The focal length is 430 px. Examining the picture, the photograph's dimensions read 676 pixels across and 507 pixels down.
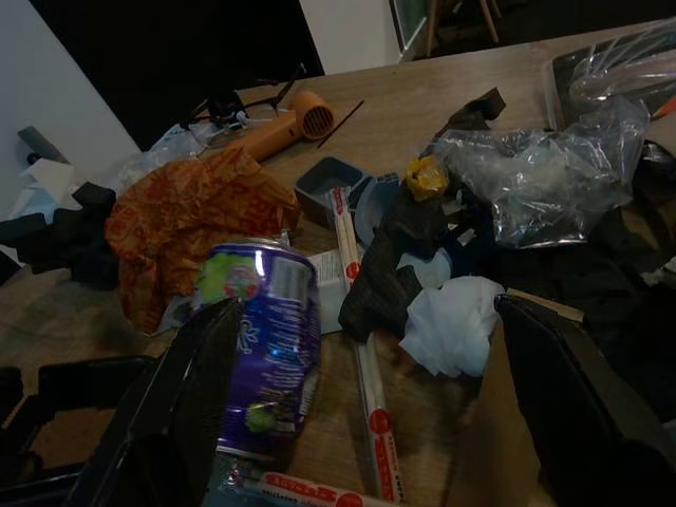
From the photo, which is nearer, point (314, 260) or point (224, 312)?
point (224, 312)

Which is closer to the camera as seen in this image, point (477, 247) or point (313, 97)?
point (477, 247)

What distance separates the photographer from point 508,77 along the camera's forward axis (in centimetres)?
40.4

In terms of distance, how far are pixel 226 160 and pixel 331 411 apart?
0.581ft

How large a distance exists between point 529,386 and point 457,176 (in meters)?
0.168

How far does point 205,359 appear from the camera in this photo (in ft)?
0.267

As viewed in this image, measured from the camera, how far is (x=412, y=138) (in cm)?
38.5

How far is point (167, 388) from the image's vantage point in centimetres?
7.2

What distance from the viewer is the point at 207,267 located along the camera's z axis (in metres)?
0.217

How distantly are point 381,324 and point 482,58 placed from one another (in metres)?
0.365

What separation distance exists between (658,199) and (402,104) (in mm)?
265

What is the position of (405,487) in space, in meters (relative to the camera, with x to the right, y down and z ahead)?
(0.028, 0.103, 0.181)

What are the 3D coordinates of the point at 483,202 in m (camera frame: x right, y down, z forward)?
(0.075, -0.024, 0.222)

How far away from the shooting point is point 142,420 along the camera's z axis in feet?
0.216

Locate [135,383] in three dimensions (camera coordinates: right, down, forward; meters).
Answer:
(-0.036, 0.024, 0.074)

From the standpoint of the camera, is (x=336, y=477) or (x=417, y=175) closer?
(x=336, y=477)

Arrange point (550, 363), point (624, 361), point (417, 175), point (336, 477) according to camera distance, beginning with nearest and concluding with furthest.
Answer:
point (550, 363) → point (624, 361) → point (336, 477) → point (417, 175)

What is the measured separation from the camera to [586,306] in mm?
178

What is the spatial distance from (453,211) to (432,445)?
0.121 meters

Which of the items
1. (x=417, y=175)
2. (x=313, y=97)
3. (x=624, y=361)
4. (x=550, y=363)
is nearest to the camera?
(x=550, y=363)

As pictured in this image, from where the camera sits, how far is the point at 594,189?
0.188 metres

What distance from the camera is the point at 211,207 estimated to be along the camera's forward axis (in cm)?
28.2

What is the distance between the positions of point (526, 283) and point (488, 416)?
6.4 centimetres
